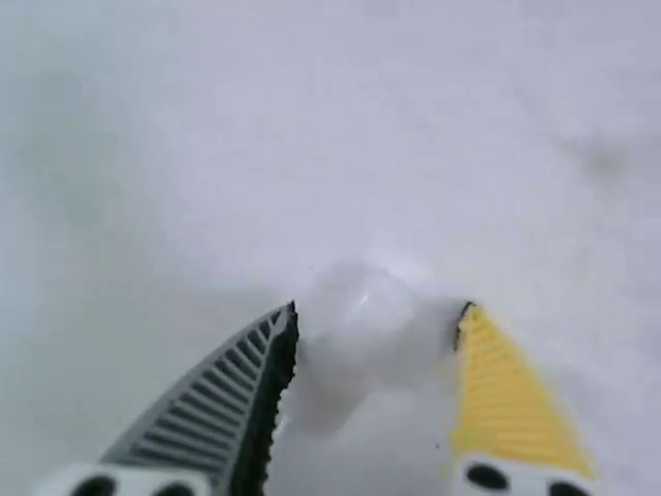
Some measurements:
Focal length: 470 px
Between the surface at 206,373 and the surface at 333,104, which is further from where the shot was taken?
The surface at 333,104 is farther.
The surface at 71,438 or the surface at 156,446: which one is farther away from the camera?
It's the surface at 71,438.
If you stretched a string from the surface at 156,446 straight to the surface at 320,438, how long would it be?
I'd say 7.5 cm.
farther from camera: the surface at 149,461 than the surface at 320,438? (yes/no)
No.
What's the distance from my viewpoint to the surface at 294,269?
Maybe 13.7 cm.
